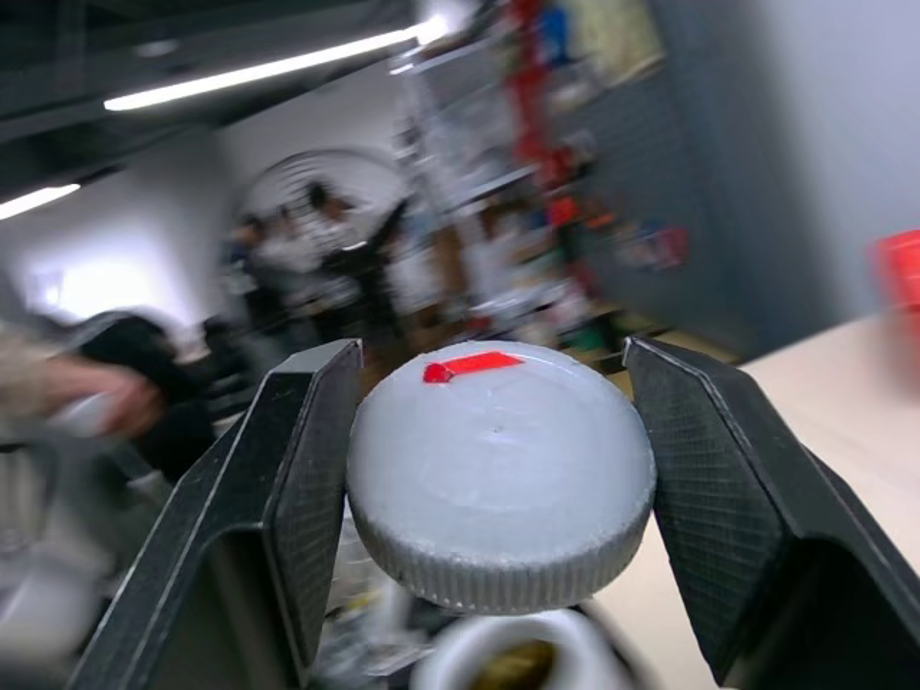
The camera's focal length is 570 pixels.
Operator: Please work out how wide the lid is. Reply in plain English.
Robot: To grasp the lid, the gripper must open about 4.4 centimetres.
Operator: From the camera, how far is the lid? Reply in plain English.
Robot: The camera sees the lid at a depth of 8.0 centimetres.
